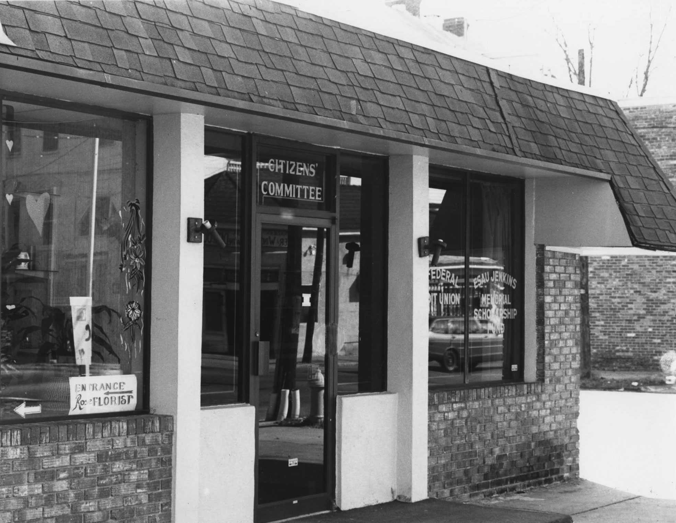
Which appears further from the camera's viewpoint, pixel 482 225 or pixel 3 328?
pixel 482 225

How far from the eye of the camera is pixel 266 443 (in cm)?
727

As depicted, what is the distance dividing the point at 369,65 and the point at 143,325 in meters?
2.80

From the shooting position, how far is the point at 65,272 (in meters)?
5.98

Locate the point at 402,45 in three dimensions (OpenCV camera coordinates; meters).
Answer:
(0.56, -1.87, 8.12)

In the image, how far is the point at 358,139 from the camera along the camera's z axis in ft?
24.8

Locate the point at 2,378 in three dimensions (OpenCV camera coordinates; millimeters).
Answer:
(-1989, 692, 5574)

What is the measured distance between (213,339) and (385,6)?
450 centimetres

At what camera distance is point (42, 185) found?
5.86 meters

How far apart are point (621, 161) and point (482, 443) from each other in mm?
3309

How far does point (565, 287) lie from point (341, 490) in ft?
13.0

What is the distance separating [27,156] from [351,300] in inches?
131

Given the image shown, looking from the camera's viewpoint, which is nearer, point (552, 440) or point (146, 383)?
point (146, 383)

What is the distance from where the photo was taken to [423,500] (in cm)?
827

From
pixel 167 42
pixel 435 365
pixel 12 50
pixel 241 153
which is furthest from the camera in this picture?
pixel 435 365

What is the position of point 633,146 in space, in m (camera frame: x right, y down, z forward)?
(3.22, -1.26, 10.27)

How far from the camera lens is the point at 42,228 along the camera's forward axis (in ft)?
19.2

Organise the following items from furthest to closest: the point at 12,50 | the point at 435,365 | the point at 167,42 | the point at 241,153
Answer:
1. the point at 435,365
2. the point at 241,153
3. the point at 167,42
4. the point at 12,50

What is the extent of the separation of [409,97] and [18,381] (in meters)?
3.86

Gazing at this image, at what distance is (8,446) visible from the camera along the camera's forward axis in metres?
5.38

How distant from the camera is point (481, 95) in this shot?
8.67m

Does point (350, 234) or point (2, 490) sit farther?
point (350, 234)

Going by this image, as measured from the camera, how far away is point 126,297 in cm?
633
